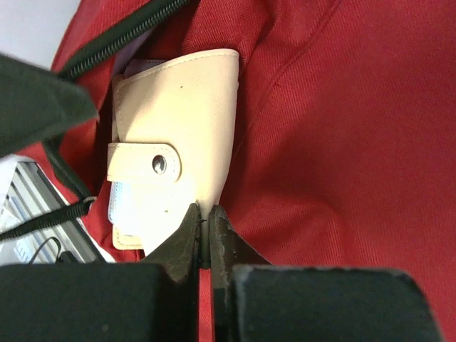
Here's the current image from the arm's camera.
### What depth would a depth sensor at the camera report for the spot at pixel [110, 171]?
6.3 inches.

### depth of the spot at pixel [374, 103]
5.7 inches.

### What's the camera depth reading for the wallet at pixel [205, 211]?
5.4 inches.

